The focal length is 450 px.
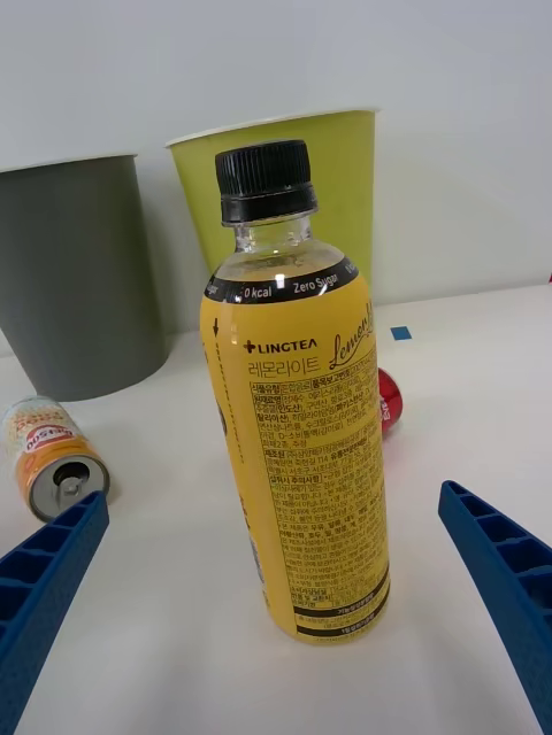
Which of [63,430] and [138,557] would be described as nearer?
[138,557]

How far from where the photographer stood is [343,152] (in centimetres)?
38.4

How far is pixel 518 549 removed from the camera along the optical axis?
0.11 m

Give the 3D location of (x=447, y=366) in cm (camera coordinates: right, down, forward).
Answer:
(16.6, -0.2, 43.1)

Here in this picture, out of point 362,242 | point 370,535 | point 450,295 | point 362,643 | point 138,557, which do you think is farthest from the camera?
point 450,295

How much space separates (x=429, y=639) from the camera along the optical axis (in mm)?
203

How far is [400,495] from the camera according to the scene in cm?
28.7

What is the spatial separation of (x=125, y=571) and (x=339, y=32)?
0.54 m

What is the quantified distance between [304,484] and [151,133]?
487 mm

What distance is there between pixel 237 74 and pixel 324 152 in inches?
7.61

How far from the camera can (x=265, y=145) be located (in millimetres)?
132

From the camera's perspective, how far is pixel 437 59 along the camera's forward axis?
0.48 m

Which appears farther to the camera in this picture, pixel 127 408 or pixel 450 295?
pixel 450 295

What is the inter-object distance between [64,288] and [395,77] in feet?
1.35

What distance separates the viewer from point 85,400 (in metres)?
0.48

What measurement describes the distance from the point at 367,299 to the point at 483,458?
0.686 ft

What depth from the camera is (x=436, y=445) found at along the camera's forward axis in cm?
32.8

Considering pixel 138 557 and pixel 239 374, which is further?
pixel 138 557

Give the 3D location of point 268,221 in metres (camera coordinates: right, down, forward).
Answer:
(-0.002, -0.046, 0.139)

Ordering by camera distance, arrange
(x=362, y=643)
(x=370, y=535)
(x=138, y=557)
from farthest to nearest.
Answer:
1. (x=138, y=557)
2. (x=362, y=643)
3. (x=370, y=535)

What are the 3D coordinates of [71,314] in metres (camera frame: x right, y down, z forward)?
(-0.199, -0.054, 0.442)

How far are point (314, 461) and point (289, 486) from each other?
0.58 inches

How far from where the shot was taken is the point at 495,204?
54.5 centimetres
